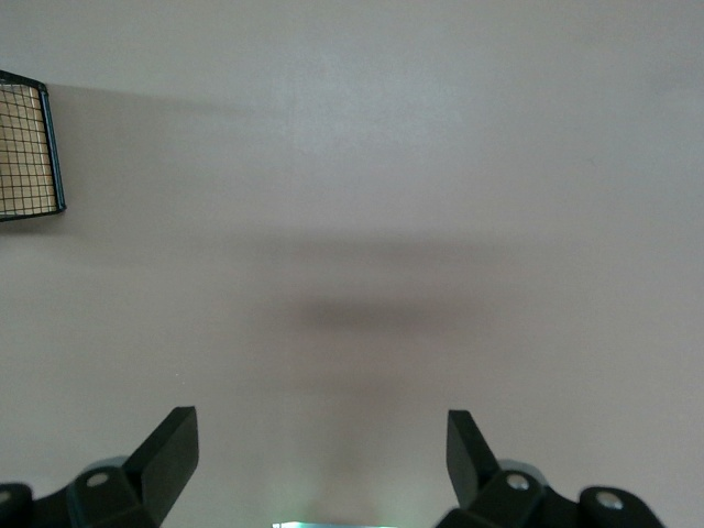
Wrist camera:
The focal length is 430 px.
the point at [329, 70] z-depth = 508 mm.
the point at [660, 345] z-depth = 581 mm.
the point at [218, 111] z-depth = 520 mm.
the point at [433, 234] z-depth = 551 mm.
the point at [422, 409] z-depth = 608 mm.
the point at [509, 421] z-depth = 610 mm.
